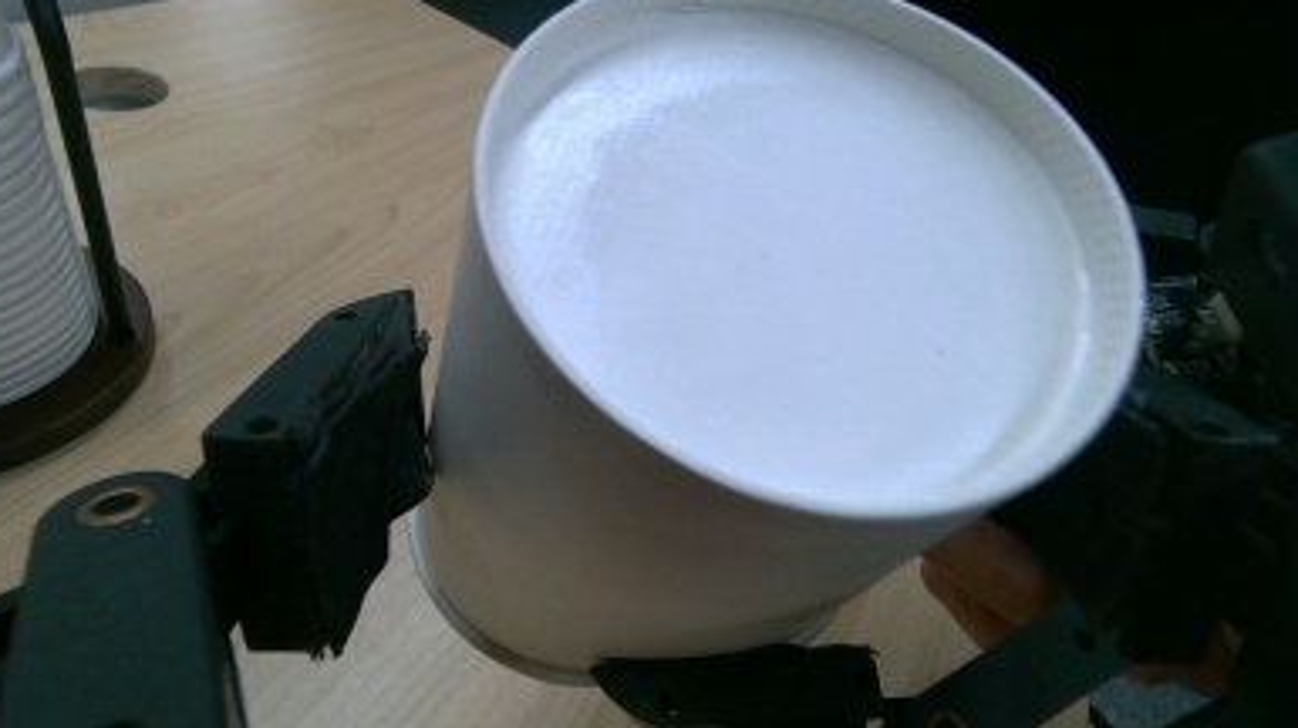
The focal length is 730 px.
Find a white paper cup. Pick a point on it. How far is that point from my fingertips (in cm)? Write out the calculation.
Where the fingertips would meet: at (675, 372), depth ≈ 11.4 cm
White paper cup: at (793, 331), depth ≈ 6.5 cm
Ahead = object depth - fingertip depth = 6.5 - 11.4 = -4.9 cm
Right of the fingertips ≈ 0.6 cm
Down from the fingertips ≈ -0.7 cm
Distance = √(ahead² + right² + down²) = √((-4.9)² + 0.6² + (-0.7)²) = 5.0 cm
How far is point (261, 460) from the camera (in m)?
0.066
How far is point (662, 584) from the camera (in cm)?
7.4
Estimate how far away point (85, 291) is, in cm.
24.1
